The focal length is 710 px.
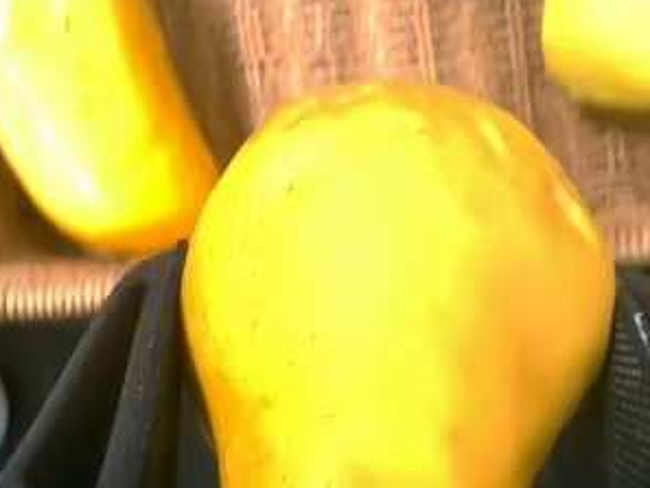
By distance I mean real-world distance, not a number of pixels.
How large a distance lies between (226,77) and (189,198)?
2.04 inches

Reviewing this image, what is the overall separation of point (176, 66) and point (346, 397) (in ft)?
0.623

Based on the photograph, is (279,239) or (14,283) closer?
(279,239)

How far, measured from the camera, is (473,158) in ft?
0.329

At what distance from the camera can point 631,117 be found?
233 millimetres

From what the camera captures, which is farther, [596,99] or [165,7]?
[165,7]

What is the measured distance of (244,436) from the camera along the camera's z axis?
0.296 ft

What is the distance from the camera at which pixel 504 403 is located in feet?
0.292

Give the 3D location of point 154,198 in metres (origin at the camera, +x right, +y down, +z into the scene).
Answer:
(-0.051, -0.013, 0.214)

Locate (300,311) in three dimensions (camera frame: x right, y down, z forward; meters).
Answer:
(-0.003, 0.009, 0.091)

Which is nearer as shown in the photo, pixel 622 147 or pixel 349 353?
pixel 349 353

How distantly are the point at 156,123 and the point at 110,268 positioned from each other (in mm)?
45

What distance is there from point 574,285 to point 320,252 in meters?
0.038

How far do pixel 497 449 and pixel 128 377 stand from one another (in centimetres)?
5.2

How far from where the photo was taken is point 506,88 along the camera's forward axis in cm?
23.6

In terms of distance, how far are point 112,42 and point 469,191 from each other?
0.143m

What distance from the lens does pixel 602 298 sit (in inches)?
4.29

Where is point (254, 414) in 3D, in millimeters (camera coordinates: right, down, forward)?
(-9, 22, 90)

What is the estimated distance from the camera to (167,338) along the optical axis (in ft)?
0.352

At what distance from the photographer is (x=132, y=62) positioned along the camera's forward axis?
20.8 centimetres

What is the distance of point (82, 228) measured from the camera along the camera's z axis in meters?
0.219

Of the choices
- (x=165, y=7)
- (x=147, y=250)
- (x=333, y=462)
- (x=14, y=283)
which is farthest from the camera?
(x=165, y=7)

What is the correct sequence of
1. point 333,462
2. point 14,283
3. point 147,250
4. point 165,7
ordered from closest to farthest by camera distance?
point 333,462, point 14,283, point 147,250, point 165,7
